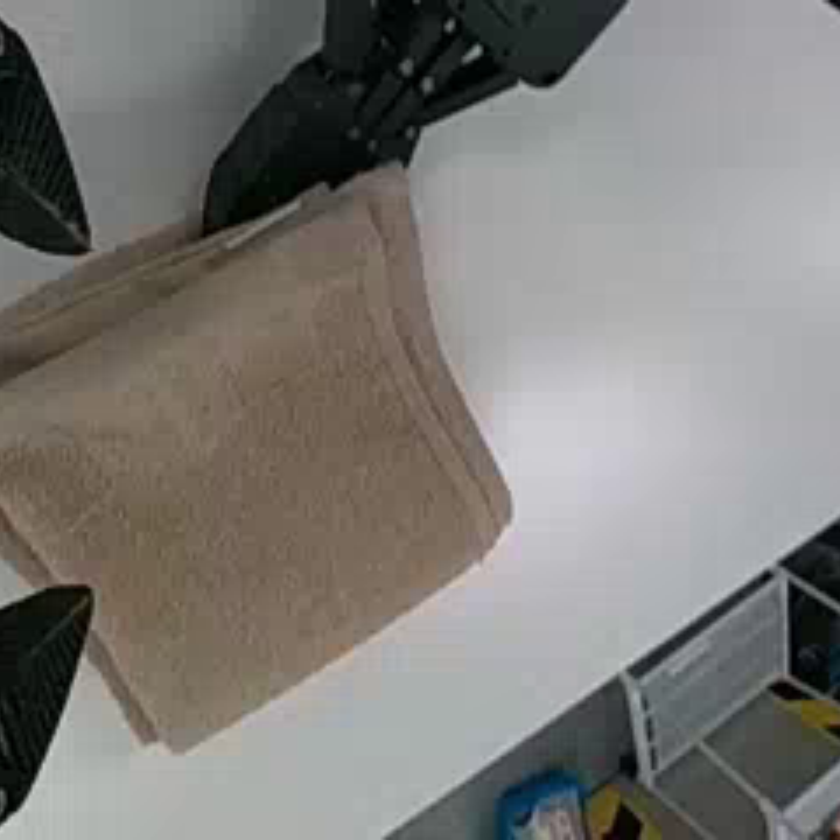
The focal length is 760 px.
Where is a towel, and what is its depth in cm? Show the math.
Location: (194, 435)
Opposite edges: (17, 565), (440, 354)
Size in the image = √((440 − 17)² + (565 − 354)²) = 473 px
Real size ≈ 18.6 cm
Depth = focal length × real size ÷ size in the image = 760 × 18.6 ÷ 473 = 29.9 cm
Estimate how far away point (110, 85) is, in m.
0.264
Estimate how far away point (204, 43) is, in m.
0.274
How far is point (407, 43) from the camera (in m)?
0.243
